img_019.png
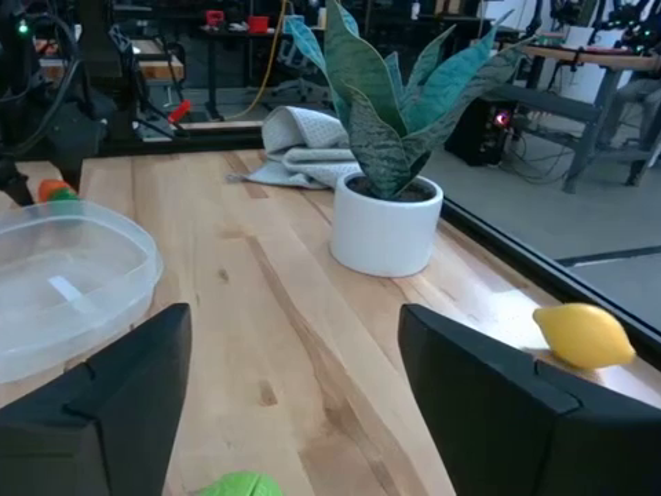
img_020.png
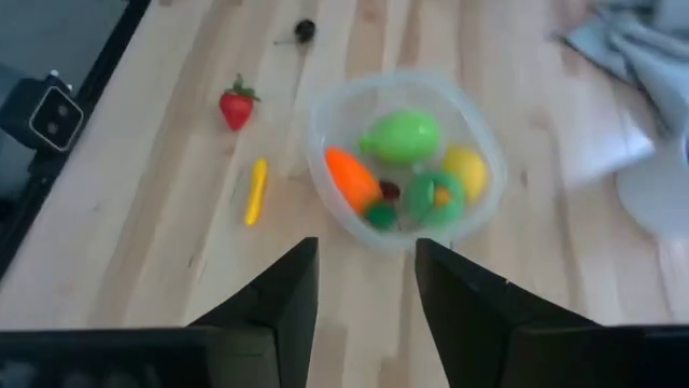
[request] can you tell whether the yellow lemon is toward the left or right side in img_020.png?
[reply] right
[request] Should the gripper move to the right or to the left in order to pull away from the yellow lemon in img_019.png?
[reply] left
